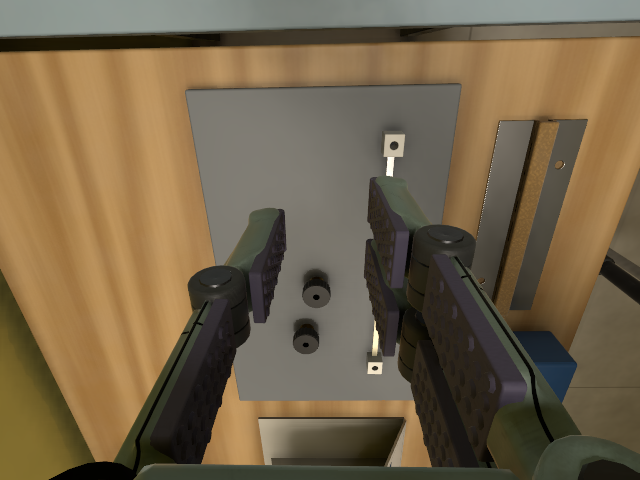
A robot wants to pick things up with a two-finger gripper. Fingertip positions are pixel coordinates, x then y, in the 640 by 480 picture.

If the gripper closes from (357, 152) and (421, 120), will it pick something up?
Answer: Yes

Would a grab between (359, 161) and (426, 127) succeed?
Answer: Yes

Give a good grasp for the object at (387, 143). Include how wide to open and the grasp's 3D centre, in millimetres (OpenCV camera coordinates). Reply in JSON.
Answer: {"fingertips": [[367, 142], [416, 141]], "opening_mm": 40, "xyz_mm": [60, -81, 300]}

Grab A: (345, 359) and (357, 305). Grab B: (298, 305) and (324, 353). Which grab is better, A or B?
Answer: B

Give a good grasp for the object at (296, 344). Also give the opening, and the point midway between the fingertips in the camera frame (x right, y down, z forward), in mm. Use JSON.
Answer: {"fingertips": [[284, 330], [328, 333]], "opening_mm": 48, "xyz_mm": [-14, 100, 391]}

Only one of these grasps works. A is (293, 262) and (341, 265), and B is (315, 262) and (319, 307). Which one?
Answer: B

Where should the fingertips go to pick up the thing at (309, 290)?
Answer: [[293, 284], [340, 286]]

